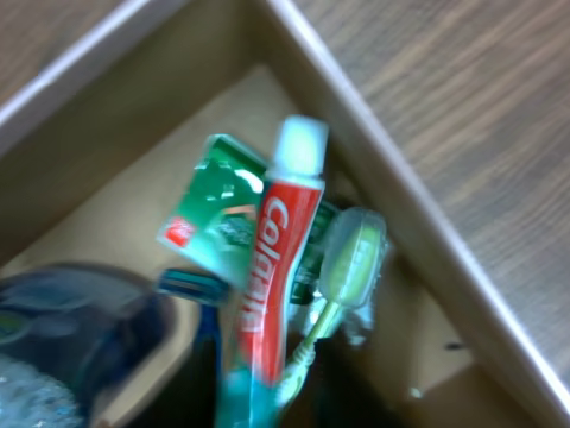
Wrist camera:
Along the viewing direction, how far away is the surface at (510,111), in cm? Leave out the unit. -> 18.4
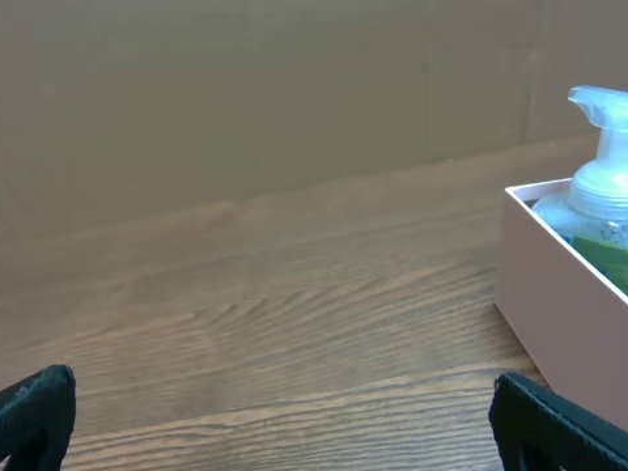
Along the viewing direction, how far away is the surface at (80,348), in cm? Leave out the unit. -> 37.1
